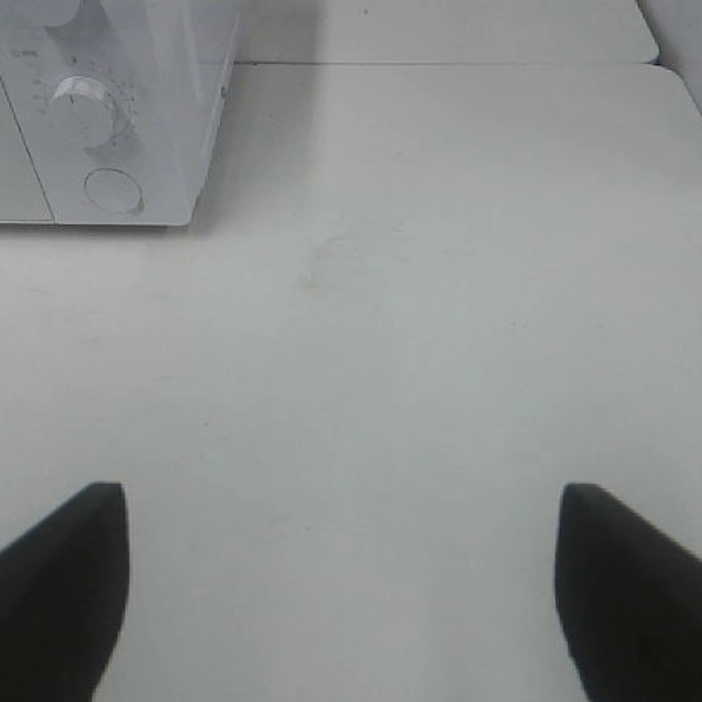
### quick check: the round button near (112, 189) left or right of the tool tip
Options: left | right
left

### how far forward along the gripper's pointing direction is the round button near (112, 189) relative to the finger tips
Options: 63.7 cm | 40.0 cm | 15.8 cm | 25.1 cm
40.0 cm

